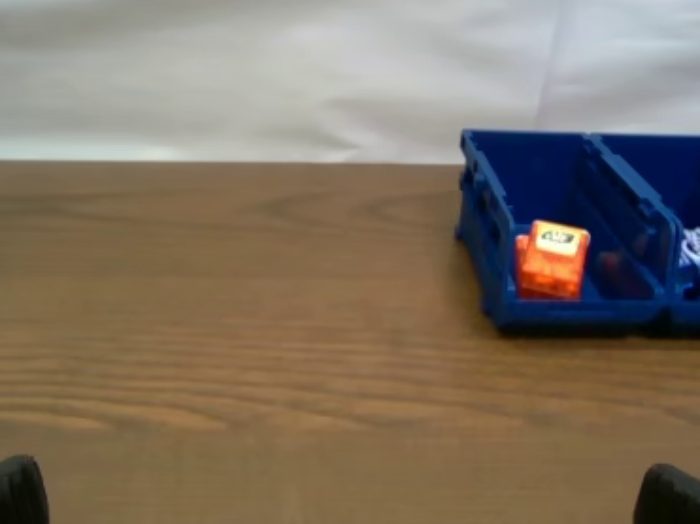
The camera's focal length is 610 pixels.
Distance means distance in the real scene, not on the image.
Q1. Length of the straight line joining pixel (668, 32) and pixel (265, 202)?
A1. 38.9 cm.

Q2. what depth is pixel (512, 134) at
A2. 47.5 cm.

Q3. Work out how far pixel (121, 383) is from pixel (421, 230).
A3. 26.7 cm.

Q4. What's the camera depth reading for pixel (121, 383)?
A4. 34.0 cm.

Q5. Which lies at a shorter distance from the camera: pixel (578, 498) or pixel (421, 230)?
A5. Pixel (578, 498).

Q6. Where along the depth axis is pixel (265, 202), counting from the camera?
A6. 53.7 cm.

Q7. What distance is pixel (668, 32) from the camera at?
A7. 55.4 cm.

